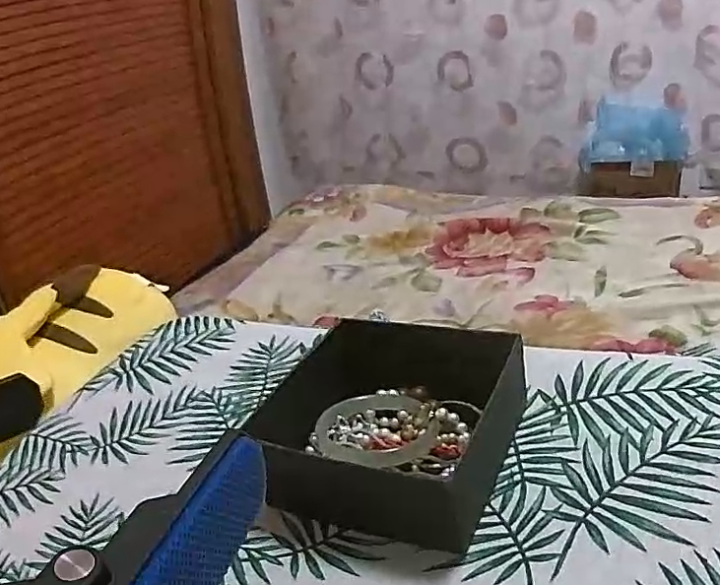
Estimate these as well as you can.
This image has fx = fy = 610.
[INFO] spatial distance pixel (376, 260) to pixel (101, 204) (mm): 604
[INFO] farther object (pixel (554, 305) | pixel (657, 85)): pixel (657, 85)
[INFO] range pixel (455, 6) to pixel (554, 305) (mm): 1431
[INFO] pixel (591, 513) observed depth (mm): 289
[INFO] d_depth(pixel (376, 260), pixel (470, 469)) (mm): 1041
[INFO] depth at pixel (101, 204) (mm): 1143
[INFO] pixel (455, 6) depth (from camera) (mm): 1985
